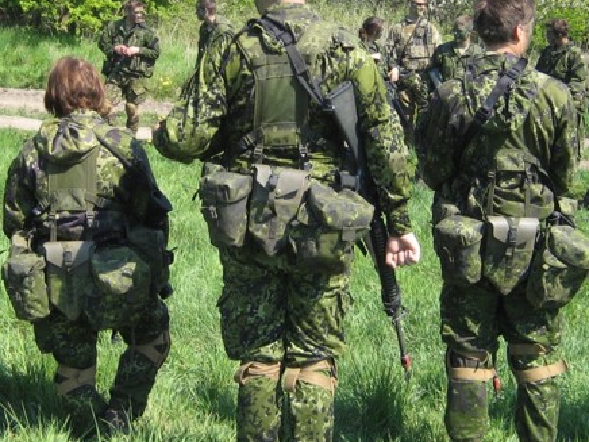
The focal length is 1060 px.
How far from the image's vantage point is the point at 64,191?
437 cm

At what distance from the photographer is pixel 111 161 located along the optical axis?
14.4 feet

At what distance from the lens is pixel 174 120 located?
12.9ft

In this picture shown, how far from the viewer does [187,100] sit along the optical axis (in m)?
3.94

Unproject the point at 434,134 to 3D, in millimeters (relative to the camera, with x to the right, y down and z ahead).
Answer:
(551, -342, 4179)

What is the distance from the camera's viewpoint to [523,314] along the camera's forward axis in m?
4.17

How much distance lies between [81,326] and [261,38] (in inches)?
61.1

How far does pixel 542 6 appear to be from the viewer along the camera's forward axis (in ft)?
84.5

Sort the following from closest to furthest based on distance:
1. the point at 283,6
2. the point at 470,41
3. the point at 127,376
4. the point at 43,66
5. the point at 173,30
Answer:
1. the point at 283,6
2. the point at 127,376
3. the point at 470,41
4. the point at 43,66
5. the point at 173,30

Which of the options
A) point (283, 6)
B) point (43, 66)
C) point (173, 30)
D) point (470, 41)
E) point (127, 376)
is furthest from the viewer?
point (173, 30)

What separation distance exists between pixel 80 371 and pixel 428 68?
23.1ft

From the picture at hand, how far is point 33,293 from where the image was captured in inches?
169

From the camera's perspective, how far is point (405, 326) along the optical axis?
244 inches

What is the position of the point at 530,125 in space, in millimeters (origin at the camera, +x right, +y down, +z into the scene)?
(891, -363, 4007)

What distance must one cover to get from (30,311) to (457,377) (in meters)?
1.74

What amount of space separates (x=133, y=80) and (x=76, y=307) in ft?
32.3

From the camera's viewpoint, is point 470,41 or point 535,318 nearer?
point 535,318

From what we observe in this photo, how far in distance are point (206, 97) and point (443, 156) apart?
0.98 metres

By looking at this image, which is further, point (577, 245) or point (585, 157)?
point (585, 157)

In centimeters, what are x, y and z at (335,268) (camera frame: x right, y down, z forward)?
(15, 17, 388)

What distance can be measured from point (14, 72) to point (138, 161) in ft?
48.7

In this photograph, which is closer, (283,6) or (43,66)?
(283,6)

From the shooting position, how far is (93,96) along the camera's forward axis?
4419mm
